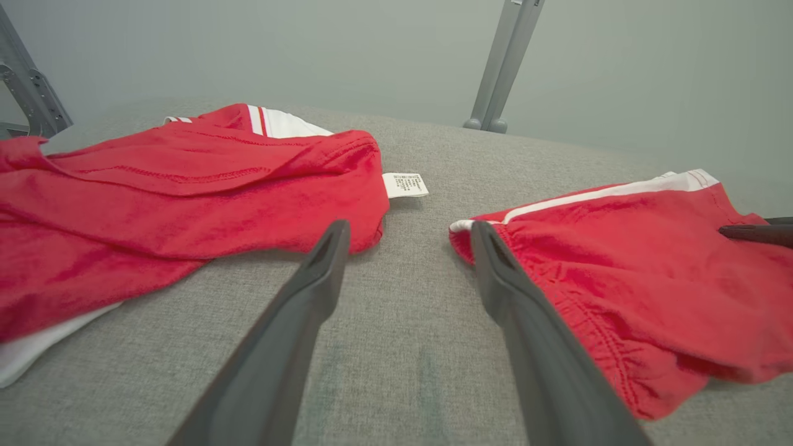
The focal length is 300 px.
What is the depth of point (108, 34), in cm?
57.6
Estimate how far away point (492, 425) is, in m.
0.142
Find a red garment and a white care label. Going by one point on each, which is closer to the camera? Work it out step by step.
Red garment: pixel (194, 191), depth ≈ 19.1 cm
White care label: pixel (403, 183), depth ≈ 22.8 cm
Compare the depths: 19.1 < 22.8
Closer to the camera: red garment
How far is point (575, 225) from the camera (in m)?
0.233
